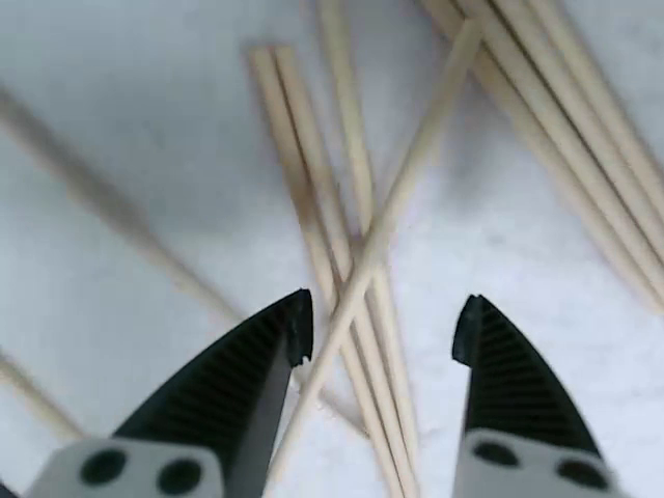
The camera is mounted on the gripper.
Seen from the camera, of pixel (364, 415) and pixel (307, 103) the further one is pixel (364, 415).
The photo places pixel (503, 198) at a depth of 0.135 meters.
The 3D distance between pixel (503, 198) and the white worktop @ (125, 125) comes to 0.108 meters.
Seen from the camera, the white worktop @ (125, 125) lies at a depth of 0.128 meters.
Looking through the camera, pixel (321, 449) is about 0.182 meters away.
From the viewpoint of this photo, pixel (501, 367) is 0.098 meters away.
